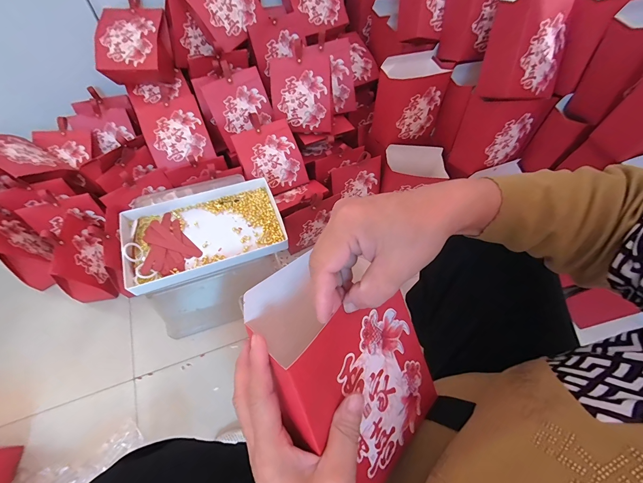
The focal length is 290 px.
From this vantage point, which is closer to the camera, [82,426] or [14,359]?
[82,426]

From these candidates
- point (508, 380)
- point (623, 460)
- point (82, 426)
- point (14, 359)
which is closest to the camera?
point (623, 460)

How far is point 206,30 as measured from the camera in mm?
717

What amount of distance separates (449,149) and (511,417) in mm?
699

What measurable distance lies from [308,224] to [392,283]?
21.09 inches

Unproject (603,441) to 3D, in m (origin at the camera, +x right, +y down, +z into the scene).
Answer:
(0.163, 0.116, 0.167)

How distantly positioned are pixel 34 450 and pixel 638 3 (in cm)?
142.6

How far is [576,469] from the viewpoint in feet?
0.547

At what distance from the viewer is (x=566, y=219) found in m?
0.233

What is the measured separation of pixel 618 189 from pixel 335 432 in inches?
11.62

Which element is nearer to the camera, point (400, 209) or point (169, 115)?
point (400, 209)

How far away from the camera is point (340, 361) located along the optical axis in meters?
0.223

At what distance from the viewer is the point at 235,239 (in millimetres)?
584

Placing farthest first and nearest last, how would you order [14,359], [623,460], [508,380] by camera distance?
[14,359]
[508,380]
[623,460]

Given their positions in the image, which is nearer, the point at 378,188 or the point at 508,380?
the point at 508,380

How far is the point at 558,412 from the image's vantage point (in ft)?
0.631

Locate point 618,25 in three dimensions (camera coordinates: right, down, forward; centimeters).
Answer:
(55.3, -40.1, 53.8)

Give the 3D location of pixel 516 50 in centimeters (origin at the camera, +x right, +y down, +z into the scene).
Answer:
(38.2, -37.4, 56.6)

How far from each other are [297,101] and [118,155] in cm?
46.4

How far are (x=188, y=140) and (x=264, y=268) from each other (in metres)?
0.387

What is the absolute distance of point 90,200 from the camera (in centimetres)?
69.2

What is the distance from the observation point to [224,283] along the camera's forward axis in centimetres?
72.3

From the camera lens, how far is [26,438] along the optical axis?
56.3cm
